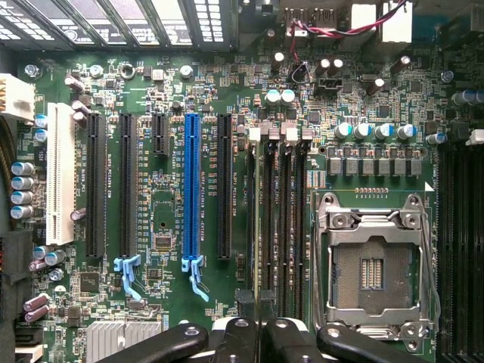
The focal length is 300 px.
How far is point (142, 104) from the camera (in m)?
0.196
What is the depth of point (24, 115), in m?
0.185
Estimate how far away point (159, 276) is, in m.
0.195
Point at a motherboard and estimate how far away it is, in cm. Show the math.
Position in the image: (327, 202)
Endpoints: (18, 203), (437, 201)
Apparent span = sqrt((437 - 18)^2 + (203 - 201)^2) = 419 px
Actual span ≈ 27.3 cm
Depth = focal length * actual span / apparent span = 300 * 27.3 / 419 = 19.5 cm
